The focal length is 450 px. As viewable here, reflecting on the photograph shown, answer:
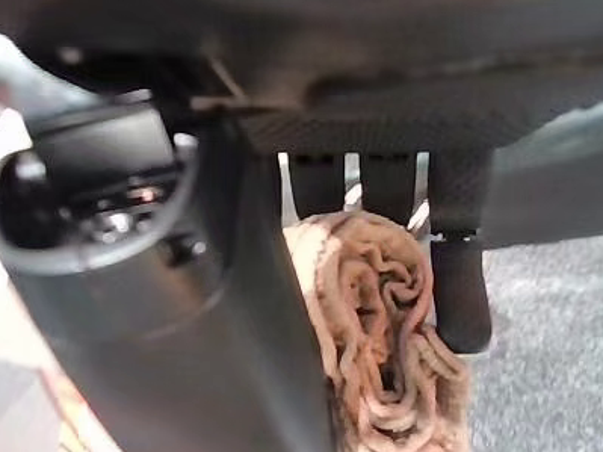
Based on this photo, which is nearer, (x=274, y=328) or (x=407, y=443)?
(x=274, y=328)

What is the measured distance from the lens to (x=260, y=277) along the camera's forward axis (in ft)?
0.219

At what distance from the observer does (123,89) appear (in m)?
0.059

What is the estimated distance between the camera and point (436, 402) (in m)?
0.103

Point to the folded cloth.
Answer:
(381, 331)

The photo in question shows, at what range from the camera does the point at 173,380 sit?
2.56 inches

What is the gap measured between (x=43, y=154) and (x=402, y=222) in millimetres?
99

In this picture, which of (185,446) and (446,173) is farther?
(446,173)

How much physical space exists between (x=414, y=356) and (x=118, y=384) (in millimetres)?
65

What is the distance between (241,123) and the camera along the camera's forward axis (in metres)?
0.066

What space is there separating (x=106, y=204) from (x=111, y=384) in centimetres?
2.5

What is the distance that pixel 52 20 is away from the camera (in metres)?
0.051

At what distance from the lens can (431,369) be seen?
103mm

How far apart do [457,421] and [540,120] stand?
0.075 m

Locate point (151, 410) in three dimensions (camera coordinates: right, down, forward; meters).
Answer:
(-0.022, 0.028, 0.068)

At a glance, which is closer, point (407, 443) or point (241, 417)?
point (241, 417)

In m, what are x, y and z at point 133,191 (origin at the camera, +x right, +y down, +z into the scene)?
(-0.022, -0.004, 0.063)

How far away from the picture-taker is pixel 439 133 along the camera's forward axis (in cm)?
6.9
